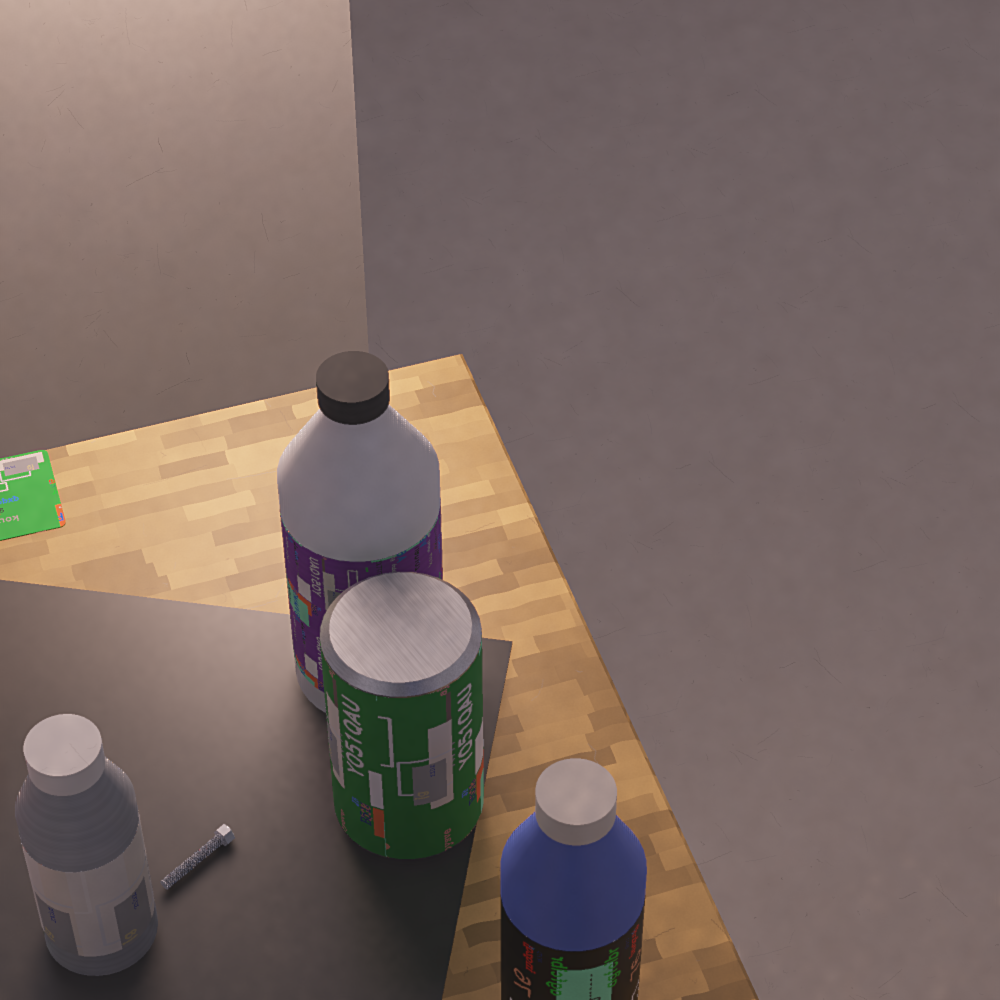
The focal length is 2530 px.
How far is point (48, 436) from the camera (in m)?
1.596
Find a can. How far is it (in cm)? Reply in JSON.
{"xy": [404, 713], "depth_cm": 101.6}
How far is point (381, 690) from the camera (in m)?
1.008
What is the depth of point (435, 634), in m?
1.024
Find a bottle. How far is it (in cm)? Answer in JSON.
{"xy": [84, 849], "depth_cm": 99.2}
